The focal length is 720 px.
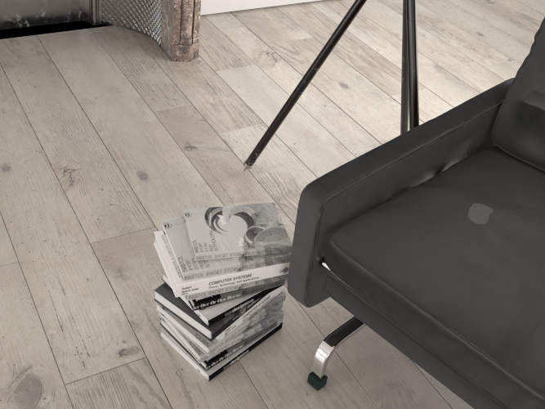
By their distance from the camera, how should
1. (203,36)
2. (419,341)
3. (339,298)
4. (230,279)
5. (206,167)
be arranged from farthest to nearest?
1. (203,36)
2. (206,167)
3. (230,279)
4. (339,298)
5. (419,341)

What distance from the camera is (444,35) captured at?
3828 millimetres

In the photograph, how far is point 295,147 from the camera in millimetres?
2801

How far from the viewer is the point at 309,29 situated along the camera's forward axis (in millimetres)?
3707

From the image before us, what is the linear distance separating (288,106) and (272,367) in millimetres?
894

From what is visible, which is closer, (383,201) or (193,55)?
(383,201)

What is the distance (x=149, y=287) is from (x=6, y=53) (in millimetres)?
1599

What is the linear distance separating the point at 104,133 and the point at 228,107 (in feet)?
1.78

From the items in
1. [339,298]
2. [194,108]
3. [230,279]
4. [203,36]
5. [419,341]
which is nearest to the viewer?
[419,341]

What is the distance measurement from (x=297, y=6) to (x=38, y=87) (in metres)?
1.62

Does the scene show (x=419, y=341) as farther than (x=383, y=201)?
No

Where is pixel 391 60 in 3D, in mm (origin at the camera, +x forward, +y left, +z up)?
(3517, -585, 707)

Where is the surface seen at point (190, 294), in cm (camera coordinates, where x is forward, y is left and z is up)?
(174, 20, -21)

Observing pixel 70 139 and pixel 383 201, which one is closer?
pixel 383 201

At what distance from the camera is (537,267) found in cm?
158

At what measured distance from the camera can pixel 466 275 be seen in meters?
1.53

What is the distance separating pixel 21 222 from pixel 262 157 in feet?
2.99

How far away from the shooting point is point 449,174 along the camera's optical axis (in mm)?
1900

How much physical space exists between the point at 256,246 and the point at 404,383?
56 centimetres

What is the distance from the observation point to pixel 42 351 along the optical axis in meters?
1.90

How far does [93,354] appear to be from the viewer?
1.91 meters

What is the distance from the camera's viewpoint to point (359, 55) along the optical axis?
3.52m

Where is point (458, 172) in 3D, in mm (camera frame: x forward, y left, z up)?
(1904, -485, 86)
